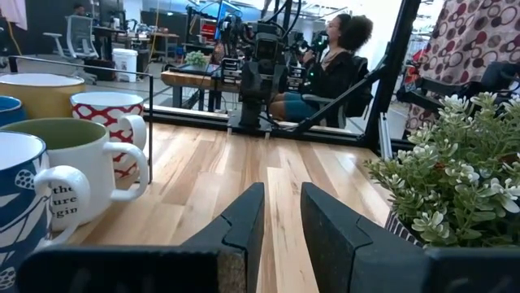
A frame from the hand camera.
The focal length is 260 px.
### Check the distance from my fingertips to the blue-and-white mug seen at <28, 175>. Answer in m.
0.178

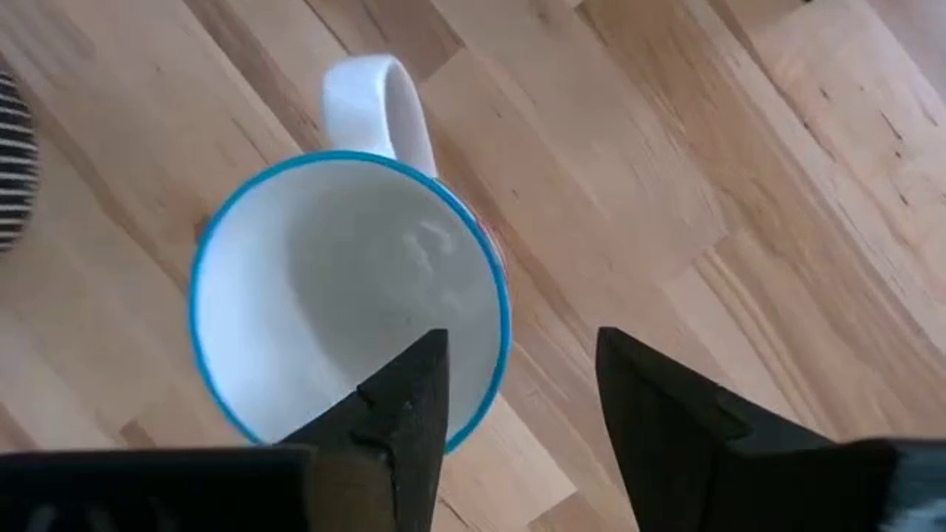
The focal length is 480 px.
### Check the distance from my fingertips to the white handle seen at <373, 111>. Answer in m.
0.072

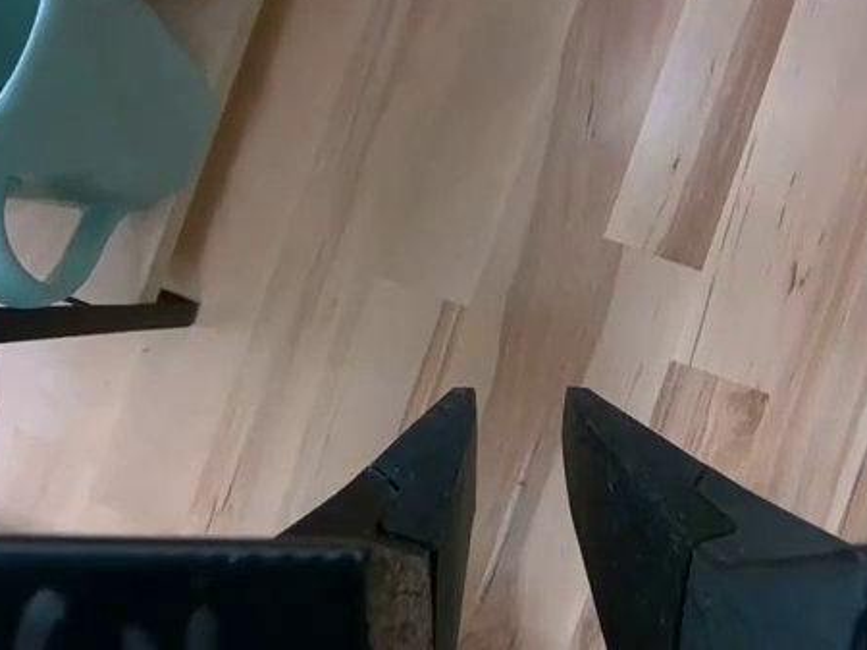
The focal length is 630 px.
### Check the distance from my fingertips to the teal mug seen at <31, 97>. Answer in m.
0.136

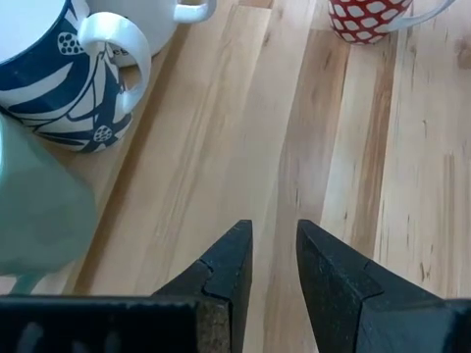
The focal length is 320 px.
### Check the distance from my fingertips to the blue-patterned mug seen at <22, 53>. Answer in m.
0.142

